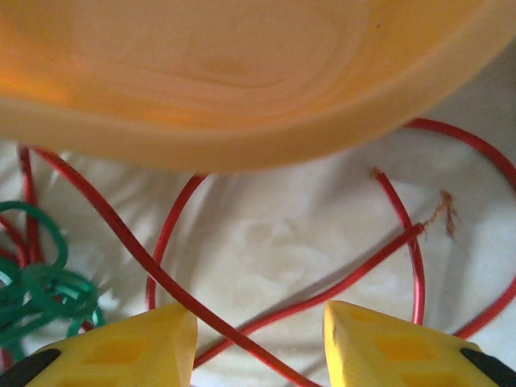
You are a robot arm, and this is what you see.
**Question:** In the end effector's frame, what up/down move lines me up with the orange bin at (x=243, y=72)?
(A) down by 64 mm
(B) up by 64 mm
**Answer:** B

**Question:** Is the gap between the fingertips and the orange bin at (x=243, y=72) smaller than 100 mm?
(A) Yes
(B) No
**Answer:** A

